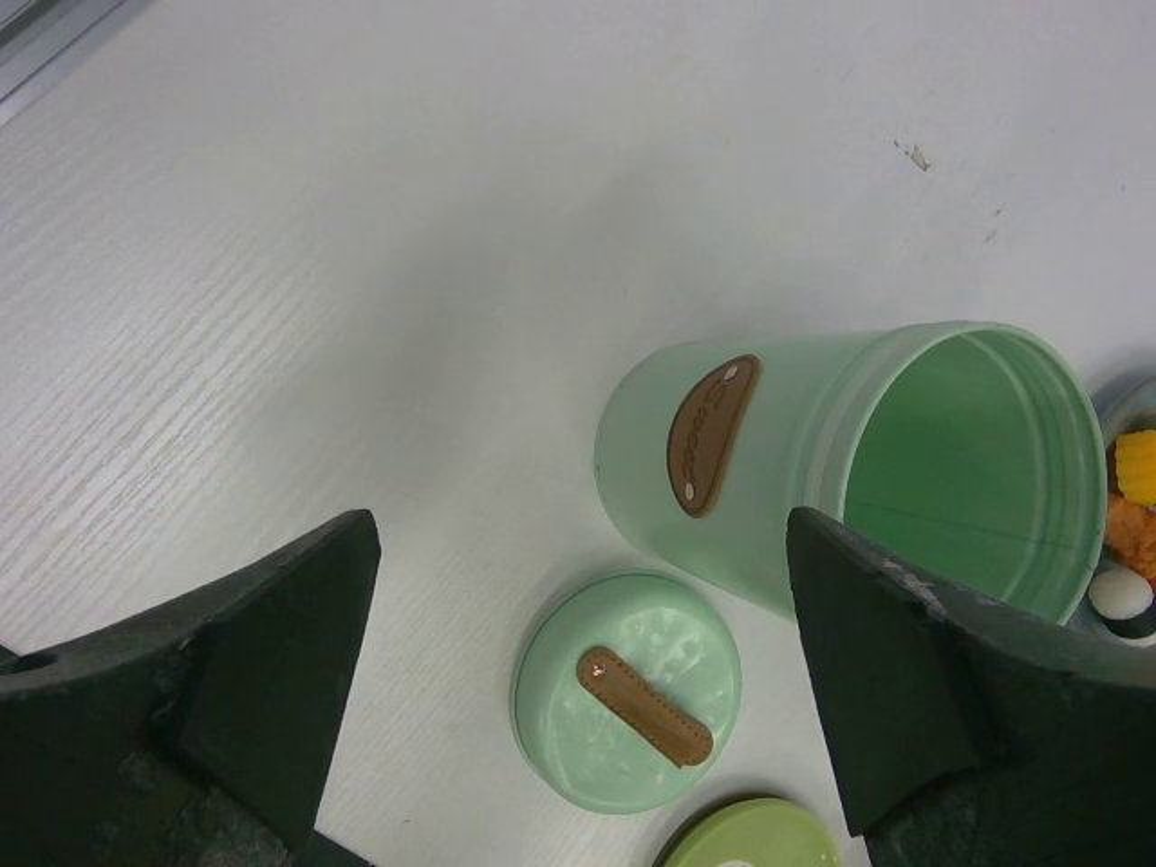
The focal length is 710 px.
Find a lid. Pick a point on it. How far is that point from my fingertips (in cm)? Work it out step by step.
Where the fingertips would meet: at (577, 523), depth ≈ 14.9 cm
Lid: at (636, 645), depth ≈ 30.4 cm
Ahead = object depth − fingertip depth = 30.4 − 14.9 = 15.5 cm
Right of the fingertips ≈ 2.3 cm
Down from the fingertips ≈ 7.3 cm
Distance = √(ahead² + right² + down²) = √(15.5² + 2.3² + 7.3²) = 17.3 cm
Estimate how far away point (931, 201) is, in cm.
37.8
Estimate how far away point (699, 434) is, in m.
0.234
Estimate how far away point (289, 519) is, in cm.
26.9
